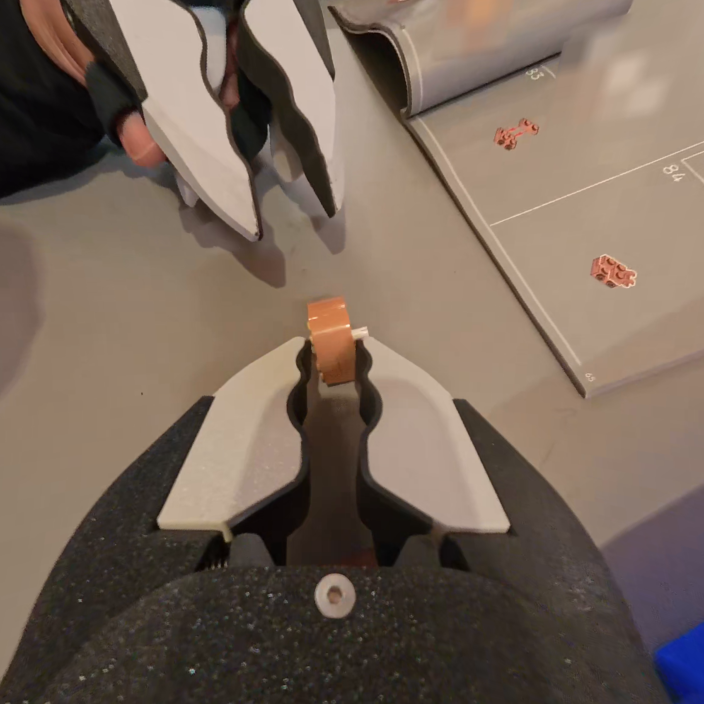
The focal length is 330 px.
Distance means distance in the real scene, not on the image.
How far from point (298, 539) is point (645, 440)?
5.72 inches

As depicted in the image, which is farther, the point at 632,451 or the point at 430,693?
the point at 632,451

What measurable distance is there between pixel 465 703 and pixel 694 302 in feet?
0.611

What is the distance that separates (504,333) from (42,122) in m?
0.299

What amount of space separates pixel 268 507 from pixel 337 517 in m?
0.086

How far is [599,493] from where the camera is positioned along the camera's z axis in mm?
133

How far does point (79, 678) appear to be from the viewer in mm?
38

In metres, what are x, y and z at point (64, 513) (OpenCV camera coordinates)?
(-0.142, 0.079, 0.152)

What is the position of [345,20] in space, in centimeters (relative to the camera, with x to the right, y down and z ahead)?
(-0.6, -23.5, 24.8)

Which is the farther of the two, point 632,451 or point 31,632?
point 632,451

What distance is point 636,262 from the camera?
164mm

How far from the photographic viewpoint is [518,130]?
7.82 inches

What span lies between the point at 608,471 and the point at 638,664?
0.106 meters

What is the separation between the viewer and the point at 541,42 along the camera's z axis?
0.650 ft

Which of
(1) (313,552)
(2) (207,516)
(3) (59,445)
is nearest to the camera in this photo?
(2) (207,516)

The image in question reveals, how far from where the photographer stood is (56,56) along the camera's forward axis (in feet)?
0.549

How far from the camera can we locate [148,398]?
0.170 m

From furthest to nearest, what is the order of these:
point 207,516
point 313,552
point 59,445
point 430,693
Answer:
point 59,445 → point 313,552 → point 207,516 → point 430,693

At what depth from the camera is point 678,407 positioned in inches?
5.54

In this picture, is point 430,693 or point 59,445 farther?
point 59,445

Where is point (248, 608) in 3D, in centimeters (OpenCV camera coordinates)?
(-1.5, 3.7, 4.5)

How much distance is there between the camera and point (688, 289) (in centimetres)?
15.6
